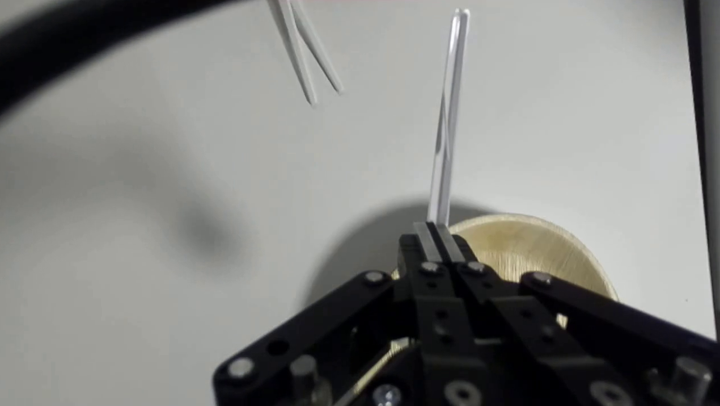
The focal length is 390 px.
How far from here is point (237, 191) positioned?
31.1 cm

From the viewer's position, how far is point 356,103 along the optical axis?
34.0 centimetres

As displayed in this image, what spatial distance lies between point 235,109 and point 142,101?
69 millimetres

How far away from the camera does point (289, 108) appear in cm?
32.4

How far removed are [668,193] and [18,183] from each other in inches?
23.67

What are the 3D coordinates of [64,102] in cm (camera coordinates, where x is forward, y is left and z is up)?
(28.1, 21.6, 7.4)

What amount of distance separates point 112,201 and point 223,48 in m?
0.15

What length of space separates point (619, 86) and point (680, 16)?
122 millimetres

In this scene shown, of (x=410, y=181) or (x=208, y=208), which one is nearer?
(x=208, y=208)

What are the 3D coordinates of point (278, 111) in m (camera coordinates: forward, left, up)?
(0.322, 0.068, 0.077)

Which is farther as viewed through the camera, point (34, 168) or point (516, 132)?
point (516, 132)

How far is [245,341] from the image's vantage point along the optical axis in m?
0.31

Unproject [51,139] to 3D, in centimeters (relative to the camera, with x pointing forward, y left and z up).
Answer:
(27.8, 22.4, 4.6)

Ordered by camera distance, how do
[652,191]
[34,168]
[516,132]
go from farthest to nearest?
1. [652,191]
2. [516,132]
3. [34,168]

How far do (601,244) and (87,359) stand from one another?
0.47m

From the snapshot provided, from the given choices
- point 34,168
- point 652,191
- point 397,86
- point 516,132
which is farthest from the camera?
point 652,191

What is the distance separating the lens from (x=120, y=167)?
290mm

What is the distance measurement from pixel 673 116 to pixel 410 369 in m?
0.50

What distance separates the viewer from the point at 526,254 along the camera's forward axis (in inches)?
13.23

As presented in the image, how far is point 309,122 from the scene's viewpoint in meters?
0.33

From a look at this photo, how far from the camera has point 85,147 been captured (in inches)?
11.17

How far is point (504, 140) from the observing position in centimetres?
37.7
